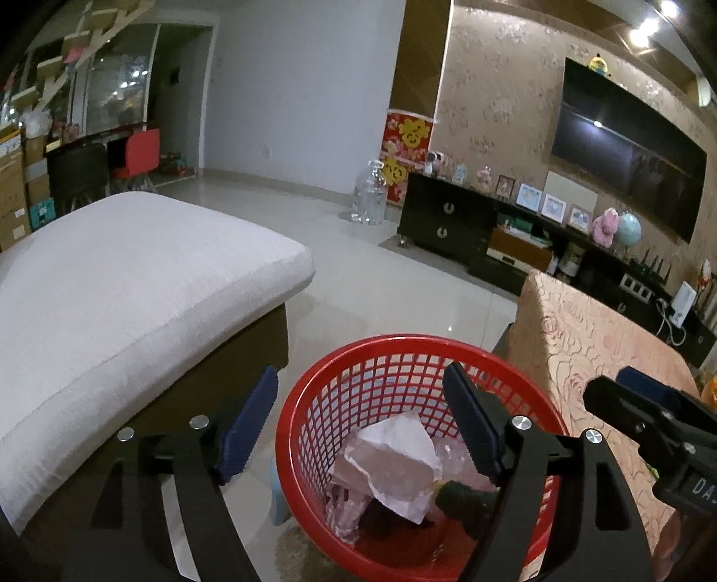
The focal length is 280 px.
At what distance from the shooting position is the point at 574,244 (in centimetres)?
117.4

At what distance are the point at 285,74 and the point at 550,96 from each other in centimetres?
210.4

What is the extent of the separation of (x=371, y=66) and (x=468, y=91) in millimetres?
729

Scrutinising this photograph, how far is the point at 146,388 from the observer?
223 mm

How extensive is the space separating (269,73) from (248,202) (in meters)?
1.348

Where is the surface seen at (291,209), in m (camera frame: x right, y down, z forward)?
(-0.487, -0.649, 1.915)

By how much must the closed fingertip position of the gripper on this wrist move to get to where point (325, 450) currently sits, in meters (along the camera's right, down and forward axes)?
(-0.028, 0.096, 0.082)

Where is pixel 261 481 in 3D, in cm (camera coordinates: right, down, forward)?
(-20.8, 39.2, 46.9)

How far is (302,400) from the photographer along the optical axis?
0.170m

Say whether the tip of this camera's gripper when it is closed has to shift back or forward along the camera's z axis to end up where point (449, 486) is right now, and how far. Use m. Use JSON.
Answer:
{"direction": "forward", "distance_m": 0.041}

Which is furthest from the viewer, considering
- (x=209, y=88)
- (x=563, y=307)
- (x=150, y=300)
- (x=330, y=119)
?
(x=209, y=88)

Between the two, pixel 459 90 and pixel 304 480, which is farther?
pixel 459 90

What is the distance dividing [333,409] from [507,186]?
143.0 cm

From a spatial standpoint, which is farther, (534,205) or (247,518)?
(534,205)

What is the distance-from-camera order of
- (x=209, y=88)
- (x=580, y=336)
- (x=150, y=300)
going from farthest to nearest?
(x=209, y=88)
(x=580, y=336)
(x=150, y=300)

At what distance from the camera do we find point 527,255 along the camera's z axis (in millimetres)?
1258

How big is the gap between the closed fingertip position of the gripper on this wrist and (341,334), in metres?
0.792

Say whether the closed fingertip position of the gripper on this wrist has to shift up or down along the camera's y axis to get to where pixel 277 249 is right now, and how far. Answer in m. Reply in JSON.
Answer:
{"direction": "up", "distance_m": 0.112}

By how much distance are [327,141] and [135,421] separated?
87.38 inches

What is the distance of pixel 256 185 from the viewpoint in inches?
95.85

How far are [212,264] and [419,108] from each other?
5.839 feet

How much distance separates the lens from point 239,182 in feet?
8.123

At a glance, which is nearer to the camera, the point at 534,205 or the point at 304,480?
the point at 304,480

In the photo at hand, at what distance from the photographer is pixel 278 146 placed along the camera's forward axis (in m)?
2.189

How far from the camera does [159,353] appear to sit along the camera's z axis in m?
0.236

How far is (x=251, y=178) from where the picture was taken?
97.18 inches

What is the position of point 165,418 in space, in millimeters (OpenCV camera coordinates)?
(-267, 166, 287)
